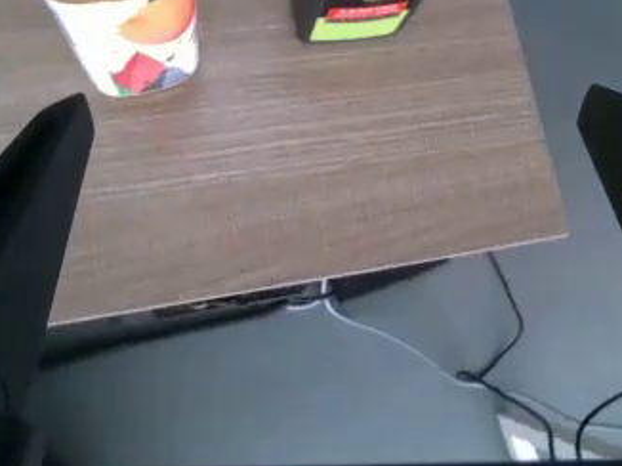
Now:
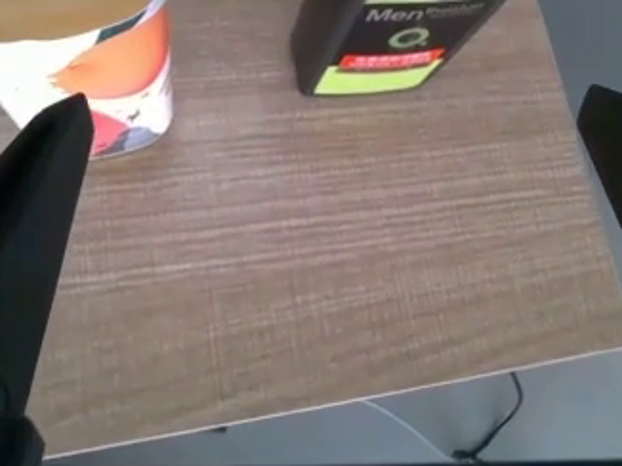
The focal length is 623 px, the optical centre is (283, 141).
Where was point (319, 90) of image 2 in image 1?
[314, 38]
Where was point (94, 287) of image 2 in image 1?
[143, 192]
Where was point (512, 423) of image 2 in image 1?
[513, 350]
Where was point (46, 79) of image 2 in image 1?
[114, 29]
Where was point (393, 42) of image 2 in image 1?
out of view
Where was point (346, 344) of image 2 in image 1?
[337, 234]
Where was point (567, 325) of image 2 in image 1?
[514, 219]
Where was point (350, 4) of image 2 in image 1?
out of view
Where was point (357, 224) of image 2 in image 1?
[345, 143]
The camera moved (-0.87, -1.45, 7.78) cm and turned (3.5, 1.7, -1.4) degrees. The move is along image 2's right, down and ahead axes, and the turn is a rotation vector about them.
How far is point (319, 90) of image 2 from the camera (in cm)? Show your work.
Same point in image 1: (314, 38)
Lens distortion: small
Corrected for the turn = (314, 38) rotated by (-3.5, -1.7, 1.4) degrees = (297, 77)
Disparity in x = 297 - 319 = -22 px
Pixels from centre = 297 - 283 = 14 px
Depth = (focal length * move right - pixels from centre * move ahead) / disparity = (623 * (-0.87) - 14 * 7.78) / (-22) = (-542.01 - 108.92) / (-22) = -650.93 / (-22) = 29.6 cm
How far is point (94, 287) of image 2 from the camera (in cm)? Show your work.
Same point in image 1: (143, 192)
Lens distortion: small
Corrected for the turn = (143, 192) rotated by (-3.5, -1.7, 1.4) degrees = (121, 227)
Disparity in y = 227 - 287 = -60 px
Pixels from centre = 227 - 141 = 86 px
Depth = (focal length * move down - pixels from centre * move ahead) / disparity = (623 * (-1.45) - 86 * 7.78) / (-60) = (-903.35 - 669.08) / (-60) = -1572.43 / (-60) = 26.2 cm
